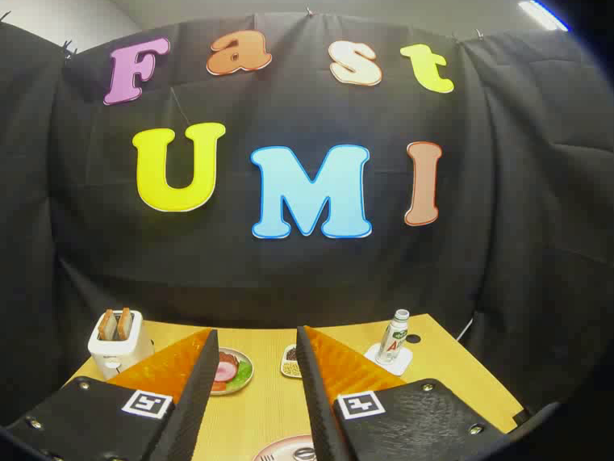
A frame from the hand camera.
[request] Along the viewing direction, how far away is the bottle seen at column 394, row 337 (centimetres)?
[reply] 64.0 centimetres.
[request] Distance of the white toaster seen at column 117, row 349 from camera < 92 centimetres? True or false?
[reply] True.
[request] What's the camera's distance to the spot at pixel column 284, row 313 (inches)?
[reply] 33.7 inches.
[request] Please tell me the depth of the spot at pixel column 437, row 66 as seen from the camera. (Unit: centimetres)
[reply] 73.8 centimetres.
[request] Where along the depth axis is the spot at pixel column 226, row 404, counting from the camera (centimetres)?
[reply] 47.6 centimetres.
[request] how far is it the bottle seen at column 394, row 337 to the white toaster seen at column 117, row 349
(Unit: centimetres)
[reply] 67.2 centimetres.
